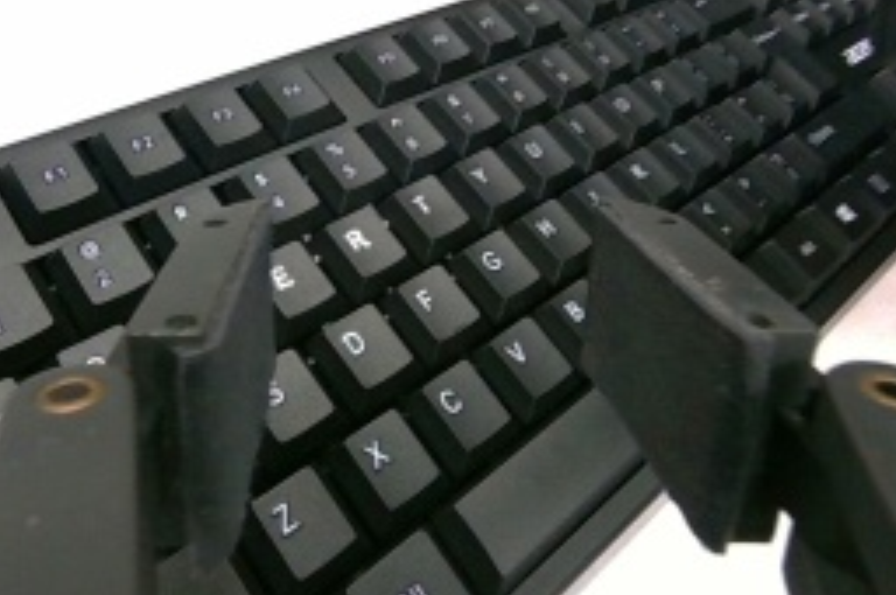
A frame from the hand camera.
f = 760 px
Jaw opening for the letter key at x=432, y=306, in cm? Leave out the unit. 1.5
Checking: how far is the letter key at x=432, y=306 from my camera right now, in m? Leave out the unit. 0.153
